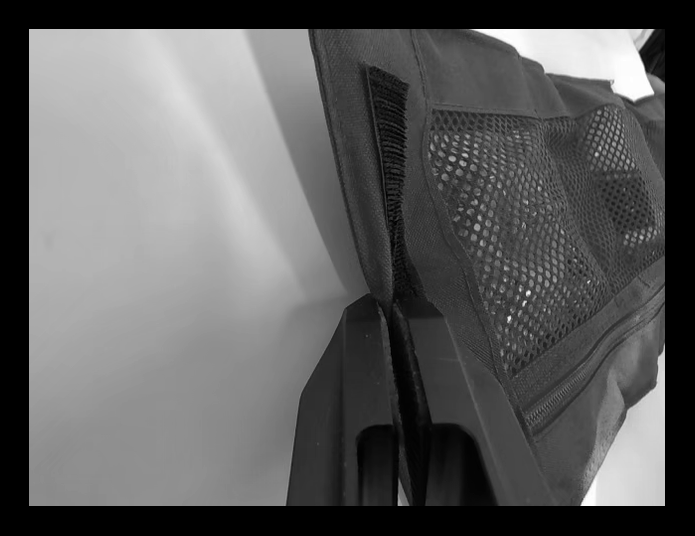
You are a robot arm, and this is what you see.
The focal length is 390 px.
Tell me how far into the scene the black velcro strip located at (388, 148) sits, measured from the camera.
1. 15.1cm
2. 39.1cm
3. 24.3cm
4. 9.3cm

4.

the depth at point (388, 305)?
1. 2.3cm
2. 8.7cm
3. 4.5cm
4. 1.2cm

2.

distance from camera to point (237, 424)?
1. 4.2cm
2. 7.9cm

2.

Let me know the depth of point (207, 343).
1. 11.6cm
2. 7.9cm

2.

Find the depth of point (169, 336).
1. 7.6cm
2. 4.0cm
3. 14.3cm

1.

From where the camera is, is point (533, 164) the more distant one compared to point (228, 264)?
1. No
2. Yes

2.

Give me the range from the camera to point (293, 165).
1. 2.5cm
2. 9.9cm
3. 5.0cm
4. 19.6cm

2.

